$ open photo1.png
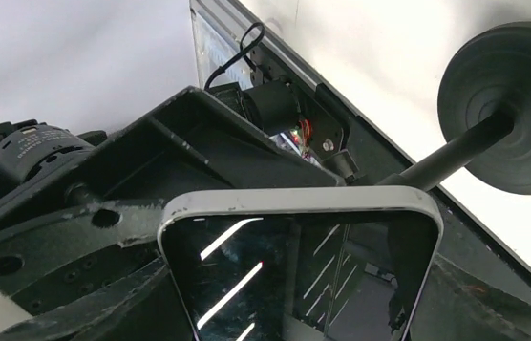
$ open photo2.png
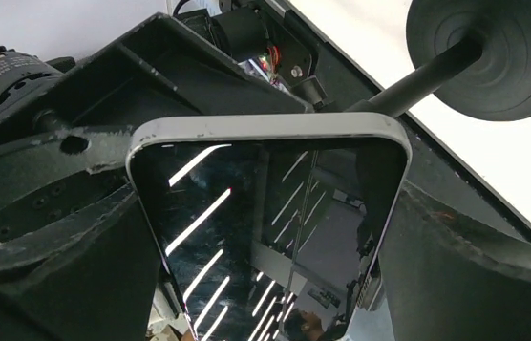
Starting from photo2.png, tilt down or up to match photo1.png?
Up.
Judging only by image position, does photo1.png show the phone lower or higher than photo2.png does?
Lower.
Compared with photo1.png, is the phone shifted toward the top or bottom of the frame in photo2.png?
Top.
